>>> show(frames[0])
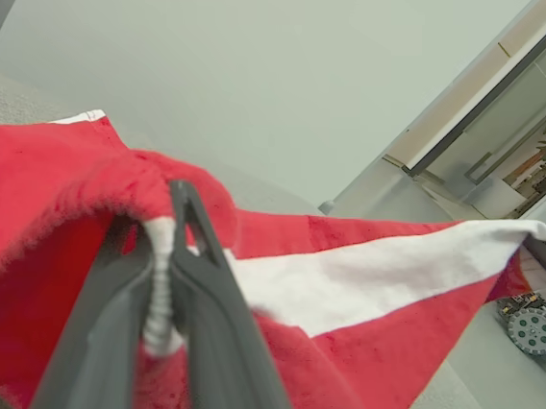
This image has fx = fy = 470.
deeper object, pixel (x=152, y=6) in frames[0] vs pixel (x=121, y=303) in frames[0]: pixel (x=152, y=6) in frames[0]
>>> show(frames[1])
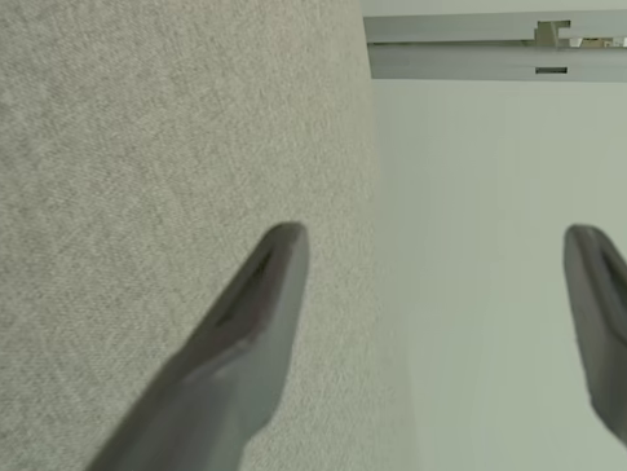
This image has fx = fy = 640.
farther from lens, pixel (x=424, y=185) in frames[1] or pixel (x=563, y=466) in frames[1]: pixel (x=563, y=466) in frames[1]
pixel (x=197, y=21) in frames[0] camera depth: 774 millimetres
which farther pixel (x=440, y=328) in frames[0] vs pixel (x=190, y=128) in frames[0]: pixel (x=190, y=128) in frames[0]
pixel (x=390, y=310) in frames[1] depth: 452 millimetres
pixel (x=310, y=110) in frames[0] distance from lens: 1079 millimetres
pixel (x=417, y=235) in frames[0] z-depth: 247 millimetres
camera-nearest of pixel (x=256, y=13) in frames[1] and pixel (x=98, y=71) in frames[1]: pixel (x=98, y=71) in frames[1]
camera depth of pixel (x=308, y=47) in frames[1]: 289 millimetres
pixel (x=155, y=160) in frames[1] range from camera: 195 millimetres
